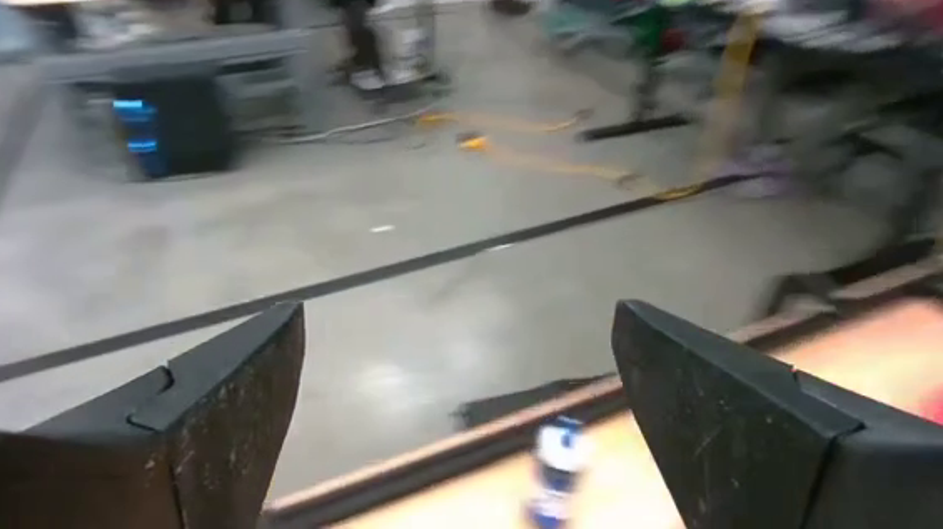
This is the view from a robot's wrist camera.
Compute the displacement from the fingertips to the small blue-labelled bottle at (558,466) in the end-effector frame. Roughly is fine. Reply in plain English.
The gripper-frame move from the fingertips to the small blue-labelled bottle at (558,466) is 9 centimetres to the right, 23 centimetres down and 20 centimetres forward.
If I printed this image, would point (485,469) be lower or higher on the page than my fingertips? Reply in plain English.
In the image, point (485,469) appears lower than the fingertips.
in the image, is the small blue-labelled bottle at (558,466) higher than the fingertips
No.
